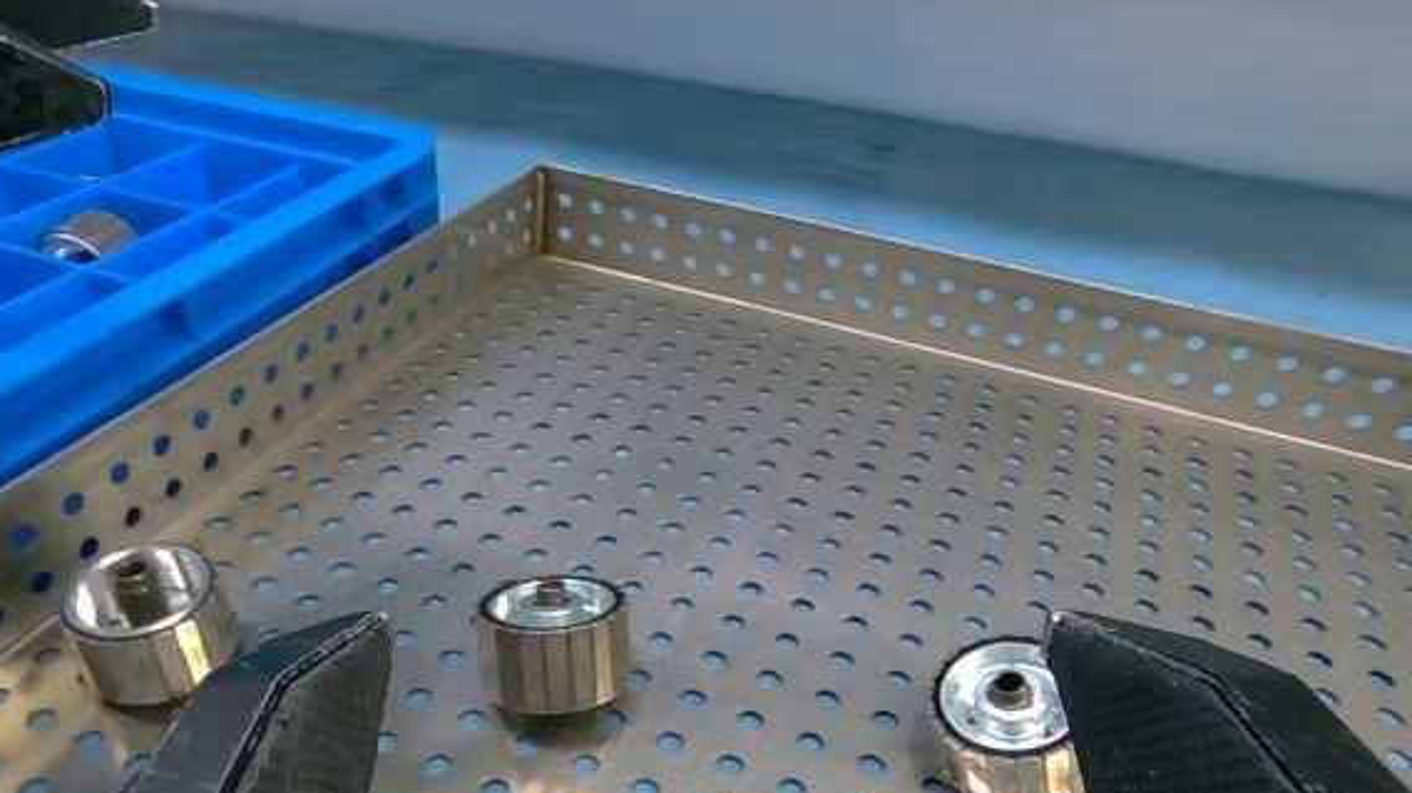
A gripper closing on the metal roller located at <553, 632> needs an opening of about 3 cm.
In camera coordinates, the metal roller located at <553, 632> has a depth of 22 cm.
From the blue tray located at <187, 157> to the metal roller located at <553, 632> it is 31 cm.
